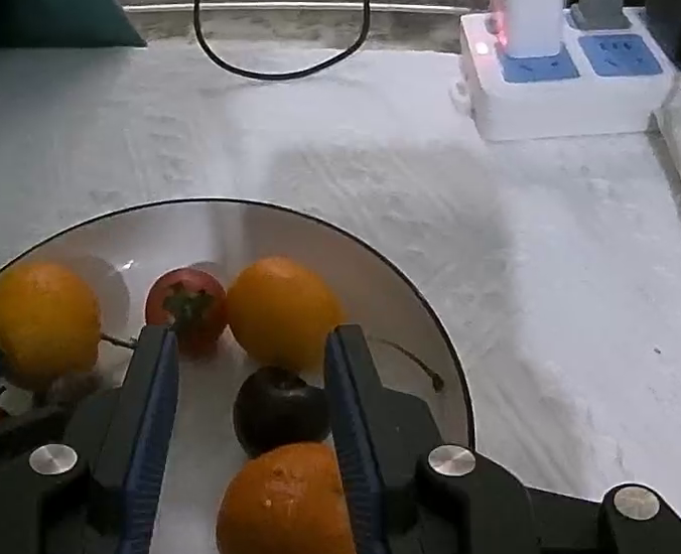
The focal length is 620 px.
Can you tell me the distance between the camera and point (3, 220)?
25.6 centimetres

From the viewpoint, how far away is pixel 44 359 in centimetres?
17.1

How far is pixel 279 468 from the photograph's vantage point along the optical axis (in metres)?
0.137

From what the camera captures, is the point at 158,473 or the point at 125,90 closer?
the point at 158,473

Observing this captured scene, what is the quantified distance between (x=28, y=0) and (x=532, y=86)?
0.297m

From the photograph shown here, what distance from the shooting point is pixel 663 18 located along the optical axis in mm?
235

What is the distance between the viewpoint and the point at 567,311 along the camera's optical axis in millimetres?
201

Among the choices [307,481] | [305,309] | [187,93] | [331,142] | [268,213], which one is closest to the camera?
[307,481]

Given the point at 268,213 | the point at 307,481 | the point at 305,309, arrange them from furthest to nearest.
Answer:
the point at 268,213, the point at 305,309, the point at 307,481

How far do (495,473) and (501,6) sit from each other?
219mm

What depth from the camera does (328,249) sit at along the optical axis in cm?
19.5

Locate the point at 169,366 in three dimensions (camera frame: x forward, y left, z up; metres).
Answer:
(0.107, 0.030, -0.016)

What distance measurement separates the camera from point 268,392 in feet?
0.541

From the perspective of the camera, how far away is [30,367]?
0.170 metres

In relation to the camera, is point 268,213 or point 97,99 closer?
point 268,213

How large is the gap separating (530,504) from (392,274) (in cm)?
11.0

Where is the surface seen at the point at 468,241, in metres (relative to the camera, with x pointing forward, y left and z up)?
(0.226, -0.047, 0.012)

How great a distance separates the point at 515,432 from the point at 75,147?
24.2 centimetres

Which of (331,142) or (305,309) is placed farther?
(331,142)

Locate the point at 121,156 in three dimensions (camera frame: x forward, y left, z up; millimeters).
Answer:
(277, 104, 56)

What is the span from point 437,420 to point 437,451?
0.239 feet

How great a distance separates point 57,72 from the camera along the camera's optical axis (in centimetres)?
33.5

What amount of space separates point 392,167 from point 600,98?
96 mm
